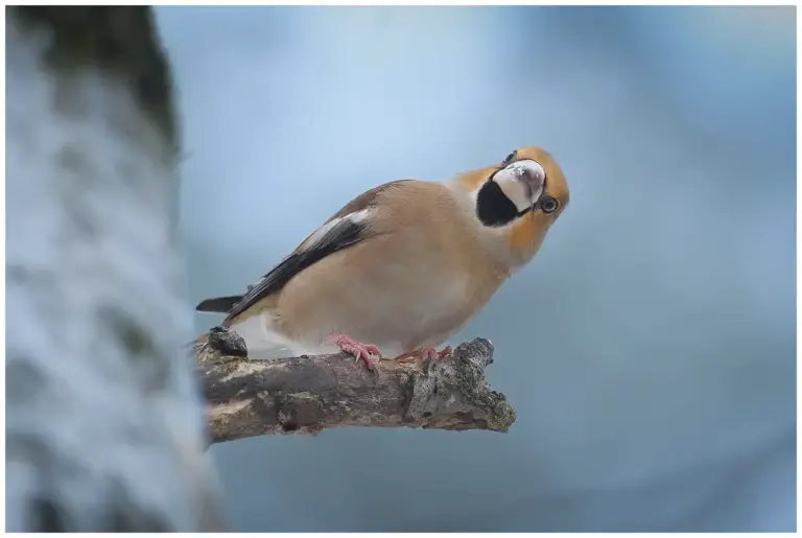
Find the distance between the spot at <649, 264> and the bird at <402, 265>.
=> 0.128 m.
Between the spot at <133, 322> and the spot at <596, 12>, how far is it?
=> 0.272 m.
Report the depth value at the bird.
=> 0.503 m.
